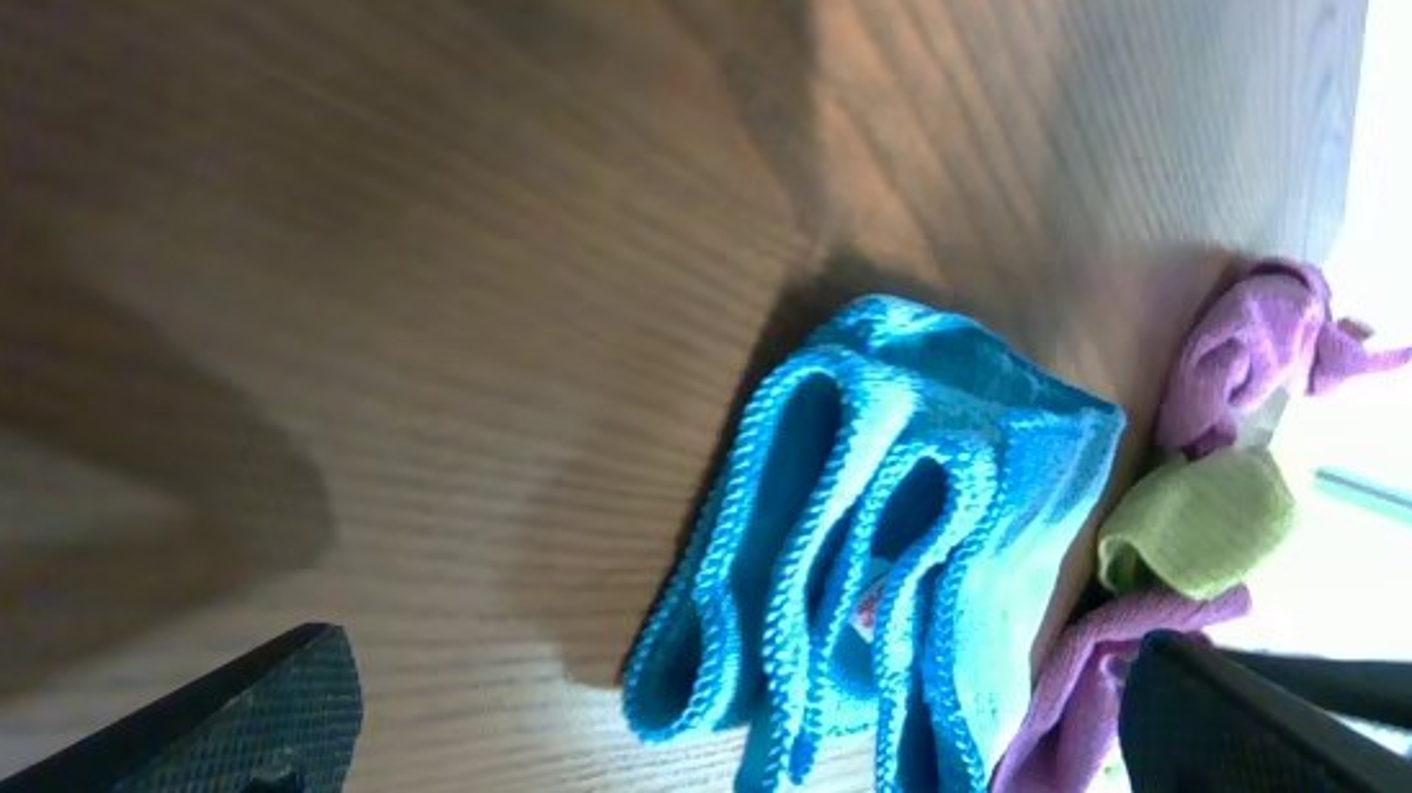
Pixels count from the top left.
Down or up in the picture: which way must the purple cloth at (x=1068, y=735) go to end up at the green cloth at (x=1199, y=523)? Up
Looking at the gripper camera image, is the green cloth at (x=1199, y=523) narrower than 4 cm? No
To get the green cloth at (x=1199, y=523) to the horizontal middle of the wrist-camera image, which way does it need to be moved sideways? Left
